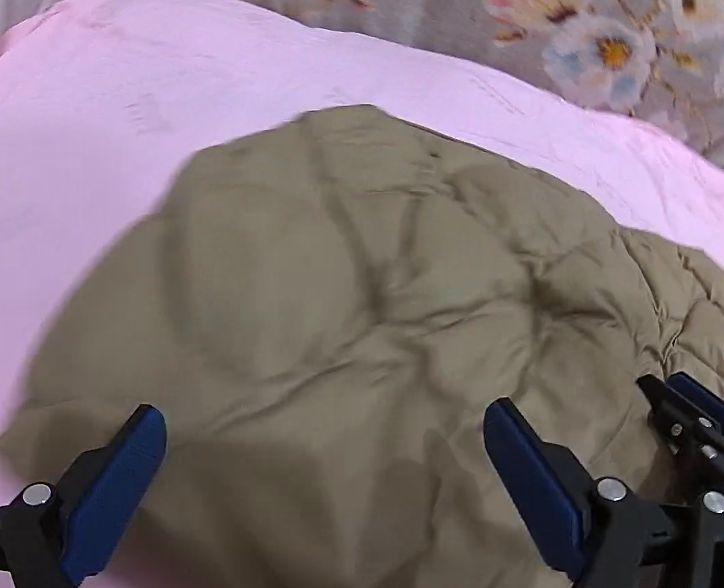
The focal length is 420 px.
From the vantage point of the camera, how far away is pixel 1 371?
0.132 m

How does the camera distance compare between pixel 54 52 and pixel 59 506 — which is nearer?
pixel 59 506

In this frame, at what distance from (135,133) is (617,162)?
0.623 metres

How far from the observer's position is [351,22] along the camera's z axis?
2.027 feet

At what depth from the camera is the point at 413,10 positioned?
1.918ft

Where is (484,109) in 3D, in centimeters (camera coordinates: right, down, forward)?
(16.4, -23.8, 49.6)

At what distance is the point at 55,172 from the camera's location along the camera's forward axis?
226mm

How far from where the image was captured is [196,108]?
0.330 metres

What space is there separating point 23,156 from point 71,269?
0.149m

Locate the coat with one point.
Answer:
[357,320]

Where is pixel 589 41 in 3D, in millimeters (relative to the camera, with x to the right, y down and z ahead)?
(409, -431, 555)

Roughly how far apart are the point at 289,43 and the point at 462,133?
0.266 meters

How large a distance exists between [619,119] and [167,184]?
0.793 m

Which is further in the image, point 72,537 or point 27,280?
point 27,280

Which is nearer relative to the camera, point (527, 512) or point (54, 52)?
point (527, 512)

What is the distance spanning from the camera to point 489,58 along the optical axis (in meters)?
0.634

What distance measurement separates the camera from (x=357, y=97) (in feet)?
1.425

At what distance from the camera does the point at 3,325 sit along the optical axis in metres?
0.146
